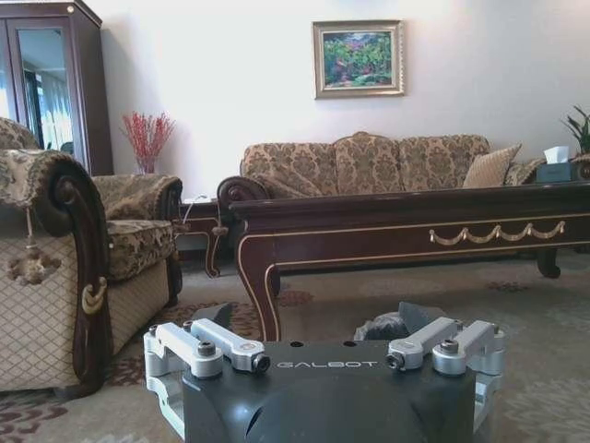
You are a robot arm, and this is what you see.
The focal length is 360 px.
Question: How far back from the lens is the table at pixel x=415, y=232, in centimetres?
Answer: ~113.8 centimetres.

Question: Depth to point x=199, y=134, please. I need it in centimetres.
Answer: ~313.2 centimetres.

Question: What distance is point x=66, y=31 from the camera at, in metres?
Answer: ~2.609 metres.

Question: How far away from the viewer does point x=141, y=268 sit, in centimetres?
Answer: ~127.6 centimetres.

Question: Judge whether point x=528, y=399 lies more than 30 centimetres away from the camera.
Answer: Yes.

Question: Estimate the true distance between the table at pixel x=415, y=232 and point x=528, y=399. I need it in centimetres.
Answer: ~51.7 centimetres.

